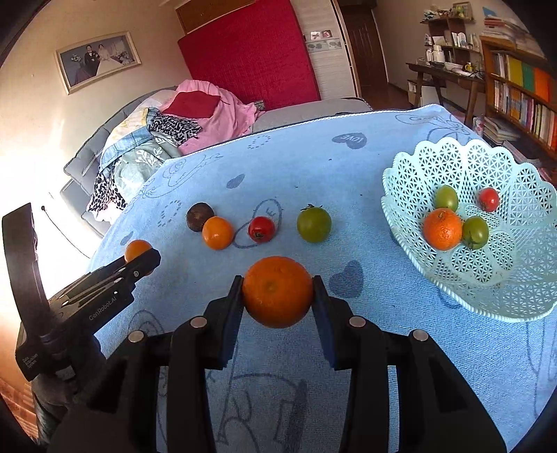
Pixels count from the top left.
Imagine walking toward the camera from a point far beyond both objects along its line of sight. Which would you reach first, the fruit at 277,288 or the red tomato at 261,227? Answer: the red tomato
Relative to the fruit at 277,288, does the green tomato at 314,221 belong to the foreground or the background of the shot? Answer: the background
